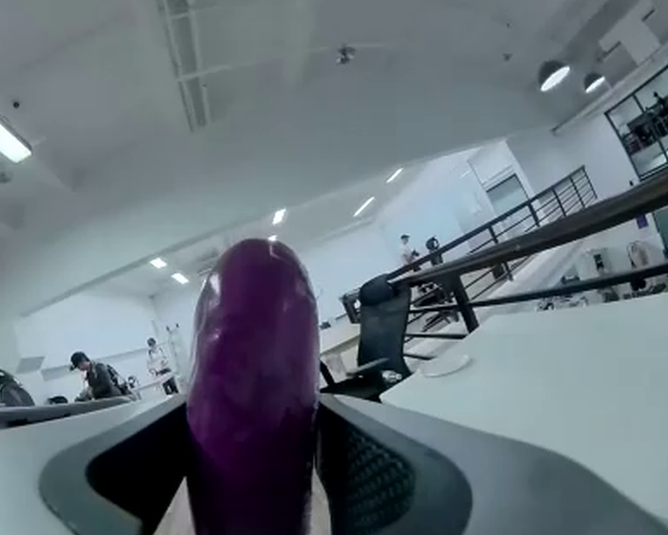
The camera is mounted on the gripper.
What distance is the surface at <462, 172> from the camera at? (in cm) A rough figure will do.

About 602 cm.

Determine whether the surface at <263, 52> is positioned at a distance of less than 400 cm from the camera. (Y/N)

Y.

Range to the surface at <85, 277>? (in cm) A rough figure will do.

About 189 cm.

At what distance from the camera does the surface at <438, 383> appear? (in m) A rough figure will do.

About 0.75 m.

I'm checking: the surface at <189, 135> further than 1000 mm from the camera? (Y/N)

Y.

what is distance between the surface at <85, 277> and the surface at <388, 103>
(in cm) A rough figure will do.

About 431 cm.

